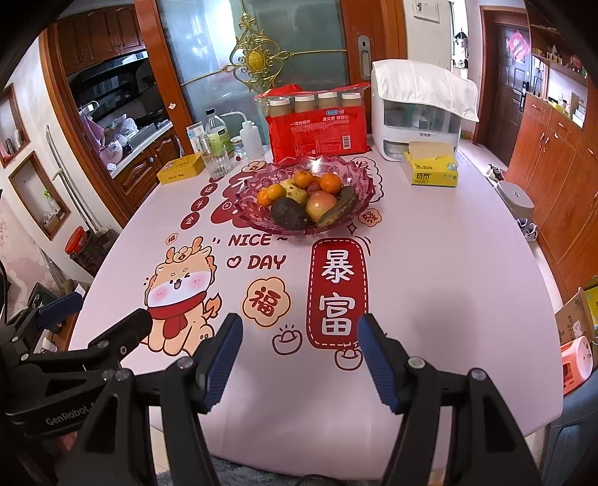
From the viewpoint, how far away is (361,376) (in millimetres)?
272

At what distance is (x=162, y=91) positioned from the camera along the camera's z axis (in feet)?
1.876

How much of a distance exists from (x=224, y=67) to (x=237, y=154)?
13.44 inches

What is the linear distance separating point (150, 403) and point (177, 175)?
0.821 metres

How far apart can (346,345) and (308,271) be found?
0.476 feet

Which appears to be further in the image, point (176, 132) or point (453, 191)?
point (176, 132)

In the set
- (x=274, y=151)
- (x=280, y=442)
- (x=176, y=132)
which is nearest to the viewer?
(x=280, y=442)

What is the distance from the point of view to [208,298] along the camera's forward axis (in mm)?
384

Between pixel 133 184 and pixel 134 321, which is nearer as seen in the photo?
pixel 134 321

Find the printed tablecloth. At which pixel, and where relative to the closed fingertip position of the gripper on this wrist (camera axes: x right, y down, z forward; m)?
[262,262], offset (-0.071, -0.028, 0.291)

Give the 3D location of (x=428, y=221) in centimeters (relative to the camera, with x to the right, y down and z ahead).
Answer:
(27.2, -7.7, 42.6)

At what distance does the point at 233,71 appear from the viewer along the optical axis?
564 mm

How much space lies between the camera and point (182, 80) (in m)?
0.569

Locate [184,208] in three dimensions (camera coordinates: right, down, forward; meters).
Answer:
(-0.329, -0.139, 0.582)

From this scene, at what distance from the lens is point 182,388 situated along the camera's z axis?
6.2 centimetres

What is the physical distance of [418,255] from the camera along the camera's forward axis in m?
0.378

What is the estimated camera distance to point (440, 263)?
0.359m

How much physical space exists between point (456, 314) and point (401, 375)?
316 mm
